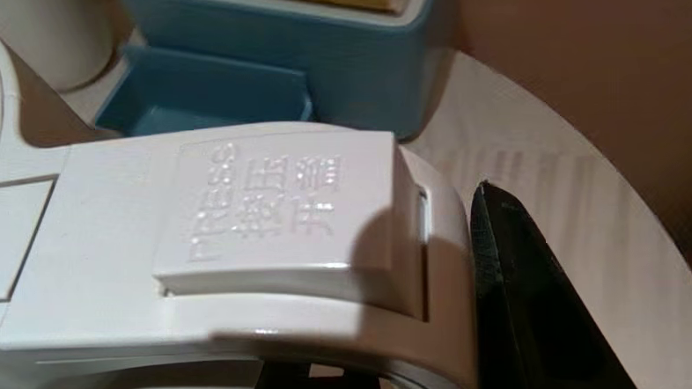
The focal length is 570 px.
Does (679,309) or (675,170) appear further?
(675,170)

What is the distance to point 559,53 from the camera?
0.448 metres

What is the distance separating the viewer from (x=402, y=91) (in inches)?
11.74

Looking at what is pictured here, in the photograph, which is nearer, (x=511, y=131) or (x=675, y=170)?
(x=511, y=131)

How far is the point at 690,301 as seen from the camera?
0.268m

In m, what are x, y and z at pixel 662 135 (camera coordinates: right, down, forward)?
(0.294, -0.054, 0.514)

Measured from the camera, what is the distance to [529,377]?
0.243 ft

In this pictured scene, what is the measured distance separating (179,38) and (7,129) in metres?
0.237

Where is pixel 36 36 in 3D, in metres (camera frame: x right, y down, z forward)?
(-0.184, -0.094, 0.353)

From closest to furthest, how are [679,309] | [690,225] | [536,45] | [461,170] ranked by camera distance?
[679,309] → [461,170] → [536,45] → [690,225]

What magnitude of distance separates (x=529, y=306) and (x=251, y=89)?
10.34 inches

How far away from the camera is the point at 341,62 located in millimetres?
292

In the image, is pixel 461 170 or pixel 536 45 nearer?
pixel 461 170

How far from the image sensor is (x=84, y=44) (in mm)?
376

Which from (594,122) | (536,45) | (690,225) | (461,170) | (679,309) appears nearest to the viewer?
(679,309)

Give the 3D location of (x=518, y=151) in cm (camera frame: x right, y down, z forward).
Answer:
(10.1, -2.5, 33.1)

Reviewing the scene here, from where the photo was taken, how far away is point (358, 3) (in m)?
0.265

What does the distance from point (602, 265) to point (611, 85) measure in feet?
0.797

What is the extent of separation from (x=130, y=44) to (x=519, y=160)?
0.749 ft

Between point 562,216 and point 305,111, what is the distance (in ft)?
0.493

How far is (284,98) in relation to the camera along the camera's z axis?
1.055 ft

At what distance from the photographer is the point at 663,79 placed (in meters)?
0.457

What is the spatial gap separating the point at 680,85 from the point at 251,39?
363 mm
